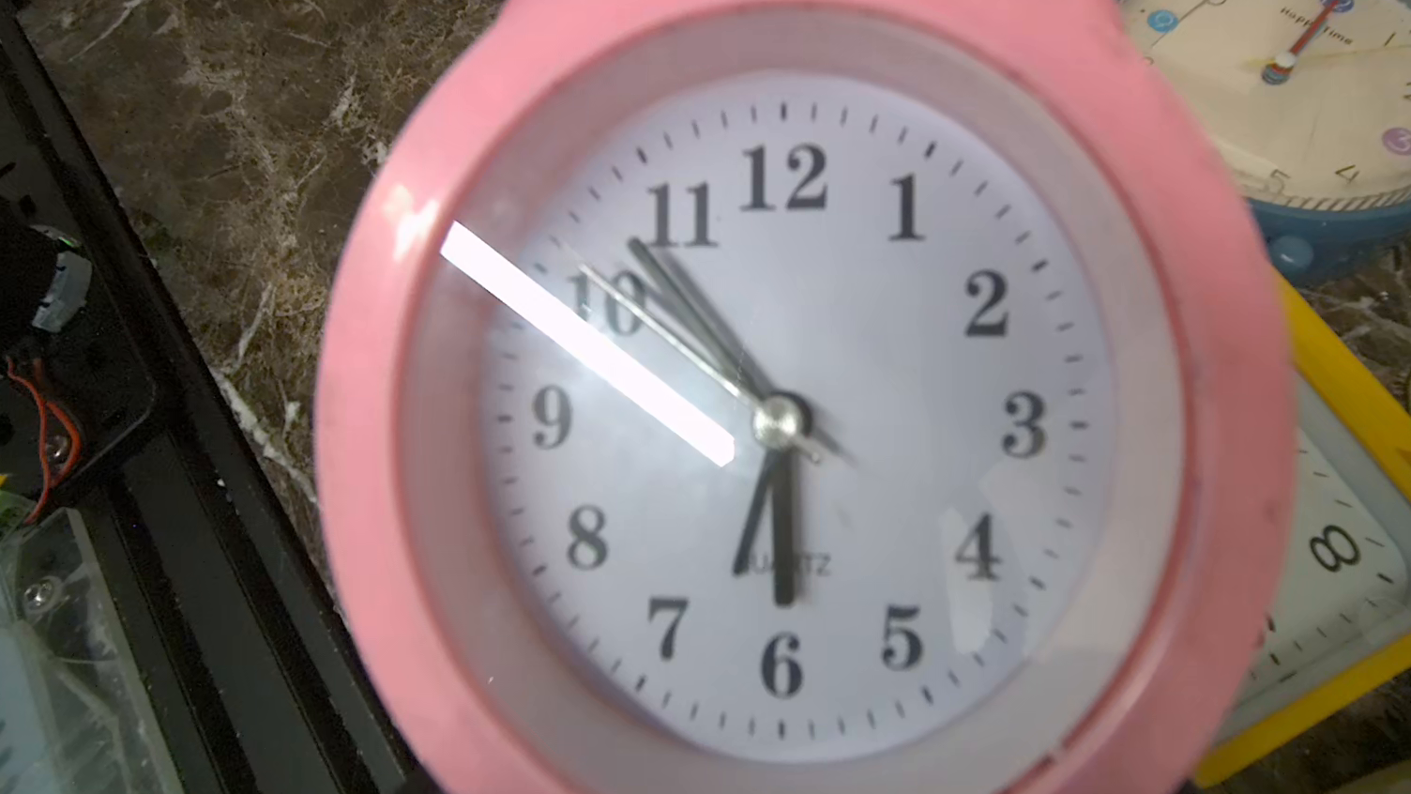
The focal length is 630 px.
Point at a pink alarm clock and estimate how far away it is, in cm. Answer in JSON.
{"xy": [807, 425], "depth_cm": 7.2}
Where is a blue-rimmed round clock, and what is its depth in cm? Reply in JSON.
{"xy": [1338, 62], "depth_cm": 21.1}
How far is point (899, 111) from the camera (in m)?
0.07
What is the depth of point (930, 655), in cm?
7.0
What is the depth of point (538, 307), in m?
0.07
